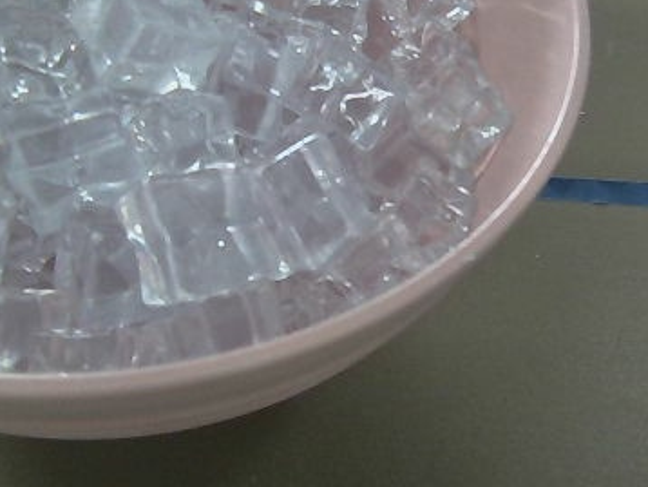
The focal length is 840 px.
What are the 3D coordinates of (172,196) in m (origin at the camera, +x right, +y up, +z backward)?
(-0.030, 0.009, -0.176)

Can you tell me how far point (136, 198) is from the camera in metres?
0.176

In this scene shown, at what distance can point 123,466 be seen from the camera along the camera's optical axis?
0.216m

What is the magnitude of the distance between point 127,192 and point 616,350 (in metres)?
0.151

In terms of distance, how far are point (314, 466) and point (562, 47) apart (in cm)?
12.1

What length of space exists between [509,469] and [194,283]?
10.8 centimetres

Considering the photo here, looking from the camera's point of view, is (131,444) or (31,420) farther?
(131,444)

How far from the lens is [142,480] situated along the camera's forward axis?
0.215 metres

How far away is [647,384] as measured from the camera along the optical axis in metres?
0.242

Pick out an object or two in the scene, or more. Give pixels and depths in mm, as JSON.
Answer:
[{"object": "ice", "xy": [113, 147], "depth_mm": 188}]

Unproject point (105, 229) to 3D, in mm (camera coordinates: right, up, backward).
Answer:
(-44, 3, -177)

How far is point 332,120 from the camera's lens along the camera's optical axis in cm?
20.5

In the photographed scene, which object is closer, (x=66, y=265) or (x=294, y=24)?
(x=66, y=265)

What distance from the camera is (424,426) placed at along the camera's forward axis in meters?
0.229

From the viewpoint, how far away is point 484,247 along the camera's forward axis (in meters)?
0.143

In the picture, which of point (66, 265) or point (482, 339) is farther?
point (482, 339)

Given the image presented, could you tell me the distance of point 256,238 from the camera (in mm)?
176

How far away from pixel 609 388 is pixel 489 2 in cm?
11.6
